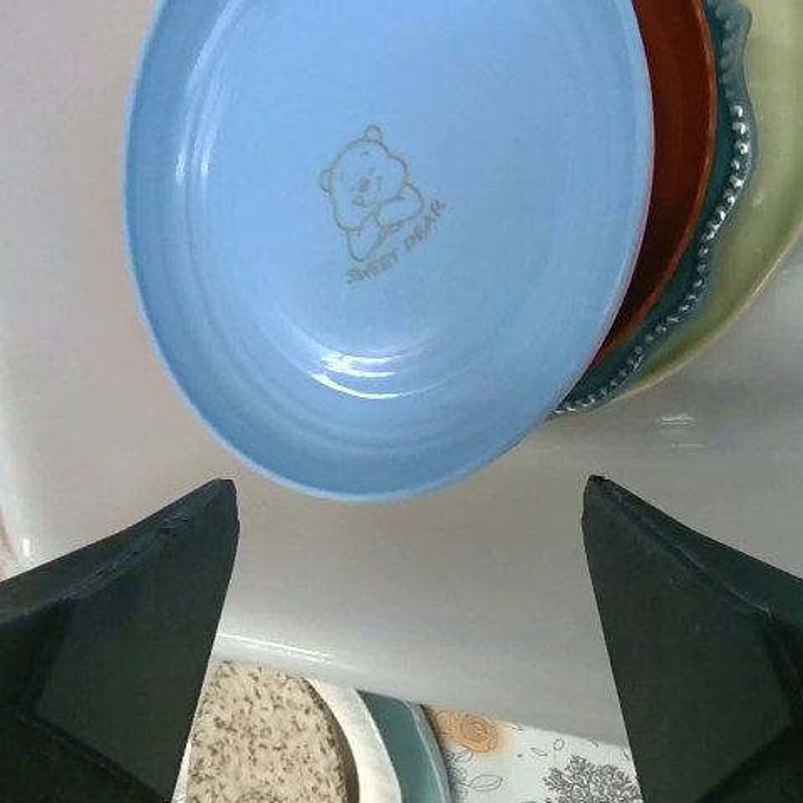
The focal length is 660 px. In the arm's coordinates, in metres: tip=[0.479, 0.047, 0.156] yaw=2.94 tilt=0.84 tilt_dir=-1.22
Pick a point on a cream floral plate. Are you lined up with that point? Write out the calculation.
Cream floral plate: pixel (793, 57)
Where the gripper would land if it went straight down: (493, 451)
Gap right in the image ≈ 0.063 m
Gap up in the image ≈ 0.114 m
Image right, in the arm's axes = (cos(yaw), sin(yaw)) = (cos(2.94), sin(2.94)) = (-0.980, 0.200)
Image up, in the arm's axes = (-sin(yaw), cos(yaw)) = (-0.200, -0.980)
Move = gap right · image right + gap up · image up = 0.063 · (-0.980, 0.200) + 0.114 · (-0.200, -0.980) = (-0.085, -0.099) m
Target = tip + move = (0.479, 0.047) + (-0.085, -0.099) = (0.394, -0.052) m
Distance to move = √((-0.085)² + (-0.099)²) = 0.130 m
Lined up (within 0.02 m)? 0.130 ≥ 0.02, so no
